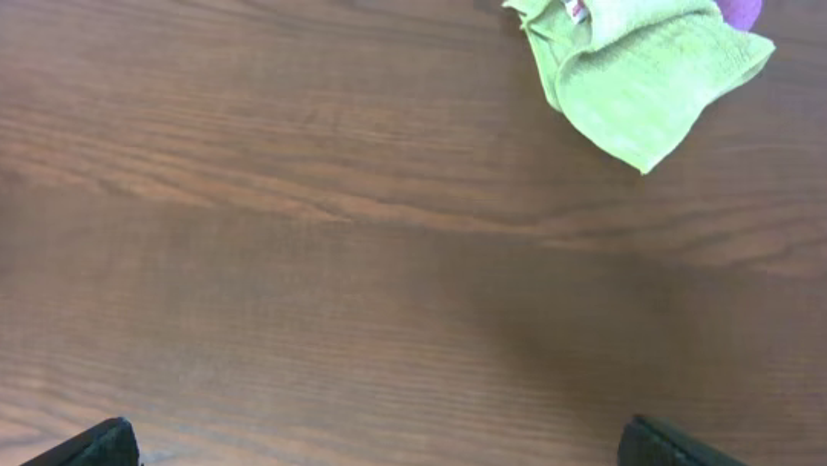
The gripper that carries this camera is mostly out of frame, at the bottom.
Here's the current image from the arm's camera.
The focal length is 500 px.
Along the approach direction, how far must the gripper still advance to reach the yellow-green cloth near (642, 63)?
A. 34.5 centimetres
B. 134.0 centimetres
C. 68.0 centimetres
A.
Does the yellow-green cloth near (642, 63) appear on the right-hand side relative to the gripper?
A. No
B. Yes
B.
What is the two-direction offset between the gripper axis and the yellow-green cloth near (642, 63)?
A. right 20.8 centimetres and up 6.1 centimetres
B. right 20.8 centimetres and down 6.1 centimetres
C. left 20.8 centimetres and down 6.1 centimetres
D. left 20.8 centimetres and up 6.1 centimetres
A.
